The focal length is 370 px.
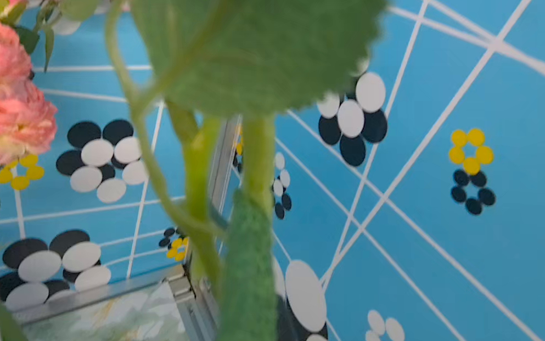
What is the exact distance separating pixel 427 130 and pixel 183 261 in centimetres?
54.7

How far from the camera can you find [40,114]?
28.3 centimetres

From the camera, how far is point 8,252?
0.515 m

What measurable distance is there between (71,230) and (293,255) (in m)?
0.334

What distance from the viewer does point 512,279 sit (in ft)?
0.949

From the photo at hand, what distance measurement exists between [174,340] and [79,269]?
0.610 ft

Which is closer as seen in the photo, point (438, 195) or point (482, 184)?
point (482, 184)

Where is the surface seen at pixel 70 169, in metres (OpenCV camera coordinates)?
(-0.280, -0.003, 0.492)

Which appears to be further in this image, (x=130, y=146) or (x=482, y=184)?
(x=130, y=146)

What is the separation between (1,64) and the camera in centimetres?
24.1

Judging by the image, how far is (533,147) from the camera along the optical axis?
10.17 inches

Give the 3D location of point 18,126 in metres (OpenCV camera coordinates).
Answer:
(-0.199, -0.033, 0.270)

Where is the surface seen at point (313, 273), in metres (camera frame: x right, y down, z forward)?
(0.047, 0.110, 0.473)

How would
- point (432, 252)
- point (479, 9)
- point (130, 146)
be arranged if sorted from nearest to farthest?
1. point (479, 9)
2. point (432, 252)
3. point (130, 146)

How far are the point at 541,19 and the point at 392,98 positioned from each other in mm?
120

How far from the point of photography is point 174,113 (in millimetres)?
102

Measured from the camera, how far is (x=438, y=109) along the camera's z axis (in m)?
0.304

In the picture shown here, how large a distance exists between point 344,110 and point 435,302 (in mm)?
176

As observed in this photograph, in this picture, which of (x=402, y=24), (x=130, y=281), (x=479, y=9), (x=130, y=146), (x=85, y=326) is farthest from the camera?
(x=130, y=281)

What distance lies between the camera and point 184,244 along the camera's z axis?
2.333ft

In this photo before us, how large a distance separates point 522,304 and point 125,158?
468 mm

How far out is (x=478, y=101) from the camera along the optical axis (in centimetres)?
27.9

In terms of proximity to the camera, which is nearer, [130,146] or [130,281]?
[130,146]
